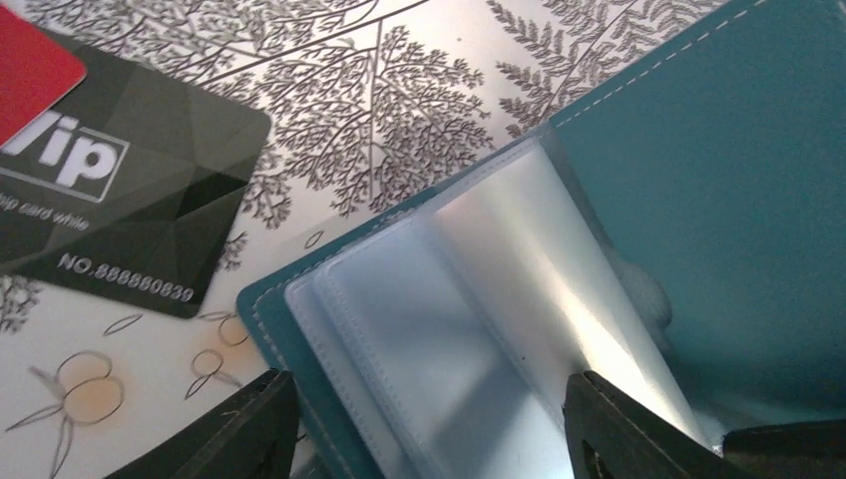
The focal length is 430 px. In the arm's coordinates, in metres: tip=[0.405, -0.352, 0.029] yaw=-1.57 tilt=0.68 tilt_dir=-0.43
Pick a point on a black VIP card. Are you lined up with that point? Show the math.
Black VIP card: pixel (128, 167)
Where the gripper would land if lowered straight down: (433, 394)
Offset right in the image ≈ -0.068 m
Offset up in the image ≈ 0.051 m
Image right, in the arm's axes = (cos(yaw), sin(yaw)) = (cos(-1.57), sin(-1.57)) = (0.001, -1.000)
Image up, in the arm's axes = (-sin(yaw), cos(yaw)) = (1.000, 0.001)
Move = offset right × image right + offset up × image up = -0.068 × (0.001, -1.000) + 0.051 × (1.000, 0.001) = (0.051, 0.068) m
New position = tip + move = (0.405, -0.352) + (0.051, 0.068) = (0.456, -0.284) m
Distance to move = √(0.051² + 0.068²) = 0.085 m
Lined up (within 0.02 m)? 0.085 ≥ 0.02, so no
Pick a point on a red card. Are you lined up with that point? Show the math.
Red card: pixel (42, 72)
Where the gripper would land if lowered straight down: (433, 394)
Offset right in the image ≈ -0.086 m
Offset up in the image ≈ 0.071 m
Image right, in the arm's axes = (cos(yaw), sin(yaw)) = (cos(-1.57), sin(-1.57)) = (0.001, -1.000)
Image up, in the arm's axes = (-sin(yaw), cos(yaw)) = (1.000, 0.001)
Move = offset right × image right + offset up × image up = -0.086 × (0.001, -1.000) + 0.071 × (1.000, 0.001) = (0.071, 0.086) m
New position = tip + move = (0.405, -0.352) + (0.071, 0.086) = (0.476, -0.266) m
Distance to move = √(0.071² + 0.086²) = 0.112 m
Lined up (within 0.02 m)? 0.112 ≥ 0.02, so no
